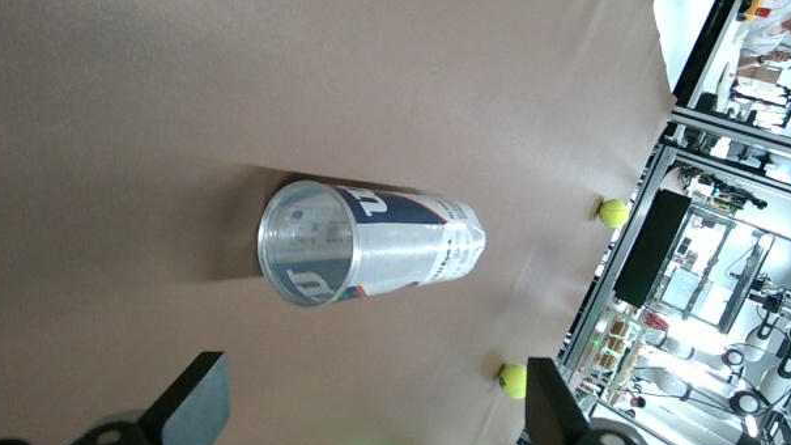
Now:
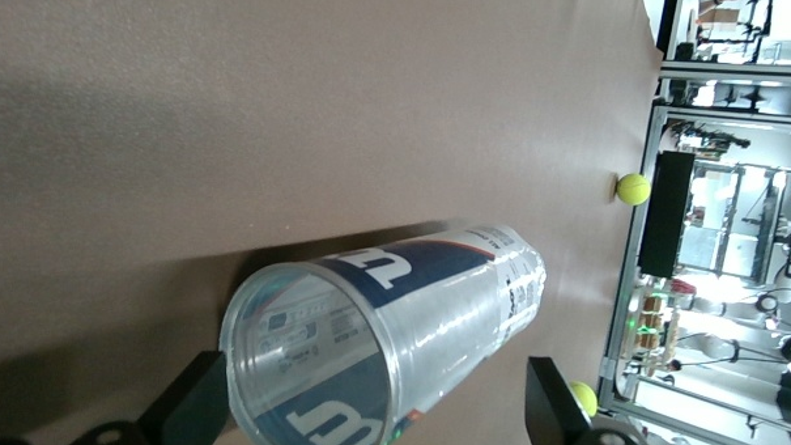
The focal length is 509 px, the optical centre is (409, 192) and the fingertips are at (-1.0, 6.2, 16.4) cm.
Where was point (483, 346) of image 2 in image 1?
[416, 273]
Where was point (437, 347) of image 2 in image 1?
[385, 258]
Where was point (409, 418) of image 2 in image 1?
[356, 290]
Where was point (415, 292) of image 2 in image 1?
[383, 223]
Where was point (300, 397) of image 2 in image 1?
[296, 263]
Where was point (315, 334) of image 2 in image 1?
[316, 231]
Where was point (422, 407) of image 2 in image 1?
[365, 288]
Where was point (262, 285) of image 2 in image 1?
[296, 190]
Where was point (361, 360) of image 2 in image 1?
[338, 258]
